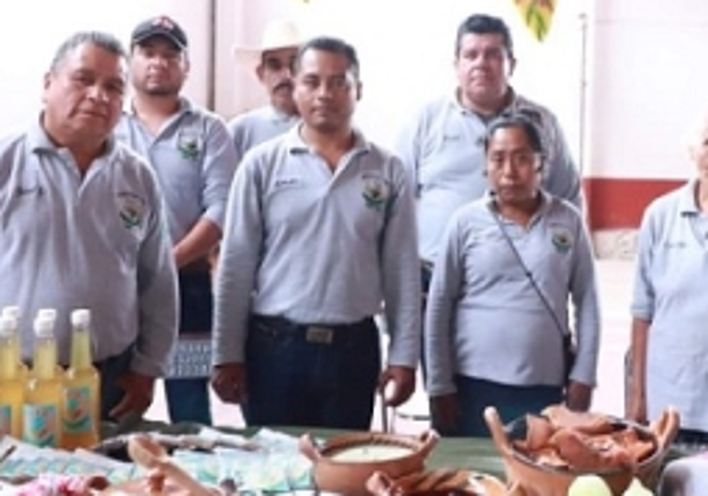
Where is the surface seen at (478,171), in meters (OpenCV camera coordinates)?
(0.43, -0.26, 3.66)

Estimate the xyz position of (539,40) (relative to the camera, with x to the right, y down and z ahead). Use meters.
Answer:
(0.26, -0.29, 1.46)

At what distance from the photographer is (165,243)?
9.63ft

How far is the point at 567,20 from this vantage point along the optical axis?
10419 millimetres

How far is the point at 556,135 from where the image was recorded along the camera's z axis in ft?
11.6

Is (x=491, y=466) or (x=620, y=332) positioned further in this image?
(x=620, y=332)

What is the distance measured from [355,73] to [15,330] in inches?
53.3

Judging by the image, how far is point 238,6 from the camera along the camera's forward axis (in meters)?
10.9

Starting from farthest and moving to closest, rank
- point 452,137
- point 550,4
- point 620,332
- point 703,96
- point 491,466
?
point 703,96 > point 620,332 > point 452,137 > point 491,466 > point 550,4

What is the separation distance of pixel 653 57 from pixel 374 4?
9.46 ft

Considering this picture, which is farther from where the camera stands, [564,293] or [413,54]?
[413,54]

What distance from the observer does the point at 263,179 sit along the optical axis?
3123mm

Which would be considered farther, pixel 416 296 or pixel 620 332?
pixel 620 332

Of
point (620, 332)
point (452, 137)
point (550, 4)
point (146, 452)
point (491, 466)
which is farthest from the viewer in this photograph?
point (620, 332)

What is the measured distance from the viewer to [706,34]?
10.5 meters

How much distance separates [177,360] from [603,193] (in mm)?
7742

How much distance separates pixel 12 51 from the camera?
7.43m

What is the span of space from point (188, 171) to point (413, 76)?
22.9 ft

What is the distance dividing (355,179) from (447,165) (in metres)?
0.69

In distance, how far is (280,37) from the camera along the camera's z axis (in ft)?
13.4

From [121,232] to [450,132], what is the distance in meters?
1.33

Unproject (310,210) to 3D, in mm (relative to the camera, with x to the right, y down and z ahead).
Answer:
(-115, -110, 3077)

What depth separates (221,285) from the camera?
124 inches
